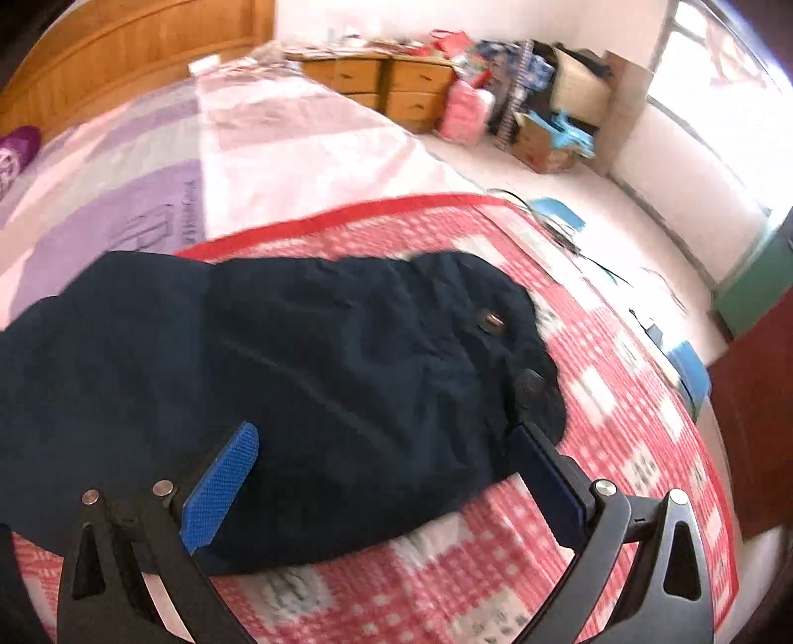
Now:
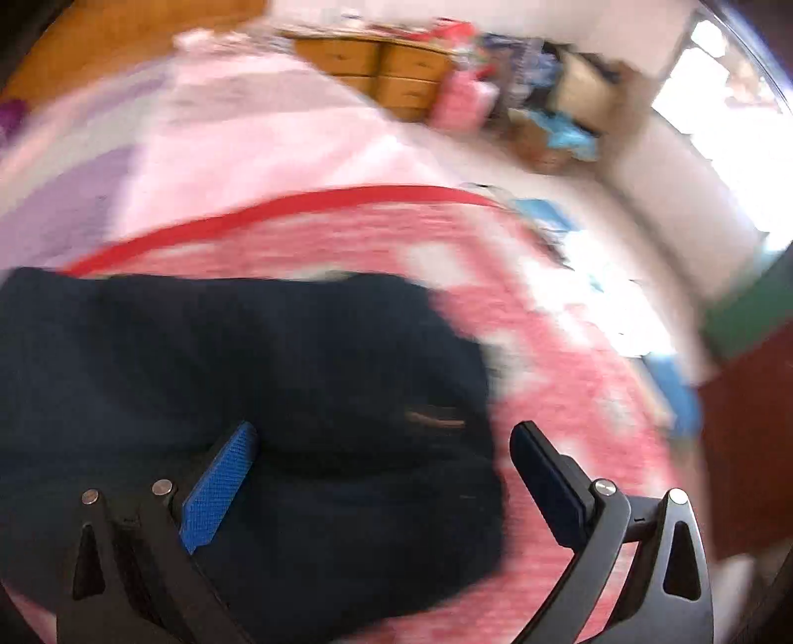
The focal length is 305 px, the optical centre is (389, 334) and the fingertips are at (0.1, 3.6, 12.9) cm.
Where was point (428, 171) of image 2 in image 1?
[458, 180]
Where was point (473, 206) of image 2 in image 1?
[502, 209]
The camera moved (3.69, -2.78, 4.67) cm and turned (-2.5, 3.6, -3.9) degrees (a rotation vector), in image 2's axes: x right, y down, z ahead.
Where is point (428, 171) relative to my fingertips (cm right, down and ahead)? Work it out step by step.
Same point in image 1: (458, 180)
Lens distortion: too large to triangulate
Depth ≈ 26.4 cm
Right of the camera ≈ 3.8 cm
Down from the camera ≈ -15.8 cm
Offset = (right, down, depth) − fingertips = (3.8, -15.8, 26.4) − (0.1, 3.6, 12.9) = (3.7, -19.4, 13.5) cm
Would the fingertips close on that exact spot? no
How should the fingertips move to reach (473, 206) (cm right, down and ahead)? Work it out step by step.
Same point in image 1: (502, 209)
Lens distortion: too large to triangulate
Depth ≈ 24.7 cm
Right of the camera ≈ 7.5 cm
Down from the camera ≈ -11.3 cm
Offset = (right, down, depth) − fingertips = (7.5, -11.3, 24.7) − (0.1, 3.6, 12.9) = (7.4, -14.9, 11.8) cm
Would the fingertips close on that exact spot? no
